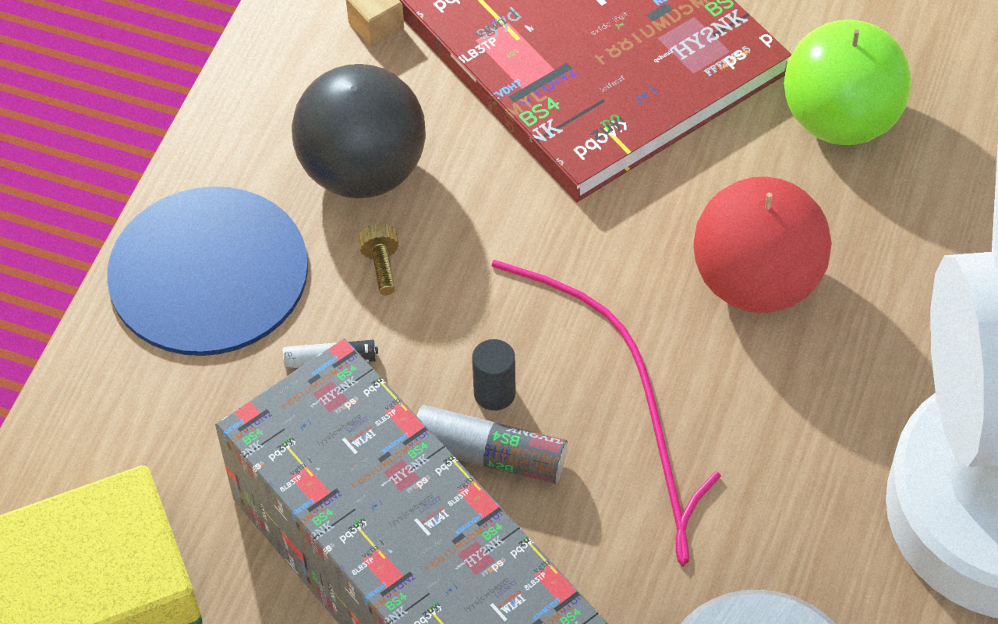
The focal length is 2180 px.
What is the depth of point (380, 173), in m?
1.06
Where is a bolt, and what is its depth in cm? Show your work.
Position in the image: (380, 250)
Endpoints: (375, 224), (388, 295)
Size in the image = √((388 - 375)² + (295 - 224)²) = 72 px
Real size ≈ 3.7 cm
Distance from the camera = focal length × real size / size in the image = 2180 × 3.7 / 72 = 112.0 cm
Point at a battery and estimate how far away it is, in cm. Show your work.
Position in the image: (497, 444)
Endpoints: (483, 466), (494, 422)
Size in the image = √((494 - 483)² + (466 - 422)²) = 45 px
Real size ≈ 2.1 cm
Distance from the camera = focal length × real size / size in the image = 2180 × 2.1 / 45 = 101.7 cm
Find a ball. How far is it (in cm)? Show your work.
Position in the image: (359, 130)
Endpoints: (291, 131), (425, 131)
Size in the image = 425 - 291 = 134 px
Real size ≈ 6.5 cm
Distance from the camera = focal length × real size / size in the image = 2180 × 6.5 / 134 = 105.7 cm
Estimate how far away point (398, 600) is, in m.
0.90
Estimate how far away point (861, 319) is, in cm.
106.0
